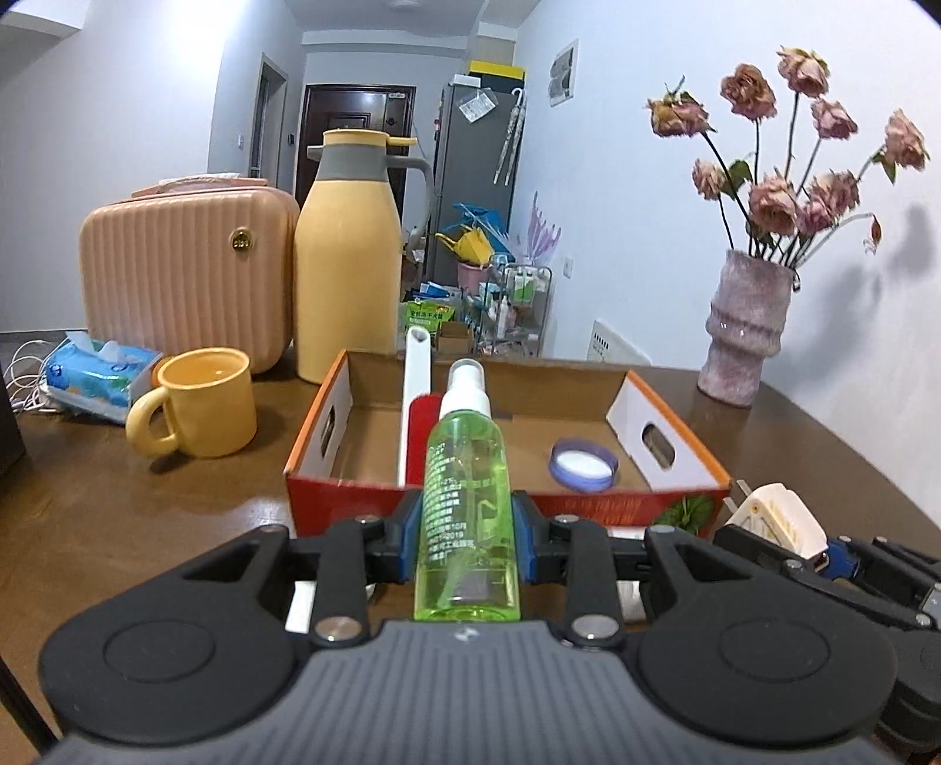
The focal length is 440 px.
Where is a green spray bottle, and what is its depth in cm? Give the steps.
Position in the image: (467, 500)
Edges: (423, 490), (510, 490)
Span in pixels = 510 - 423 = 87 px
Actual span ≈ 2.8 cm
Distance = focal length · actual span / span in pixels = 440 · 2.8 / 87 = 14.2 cm
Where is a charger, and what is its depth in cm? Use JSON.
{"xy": [776, 521], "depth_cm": 14.7}
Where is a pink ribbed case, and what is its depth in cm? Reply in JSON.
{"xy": [188, 282], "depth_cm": 44.0}
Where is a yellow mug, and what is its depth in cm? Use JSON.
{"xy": [203, 403], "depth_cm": 34.1}
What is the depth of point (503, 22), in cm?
265.4
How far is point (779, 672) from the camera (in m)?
0.041
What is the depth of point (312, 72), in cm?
352.3
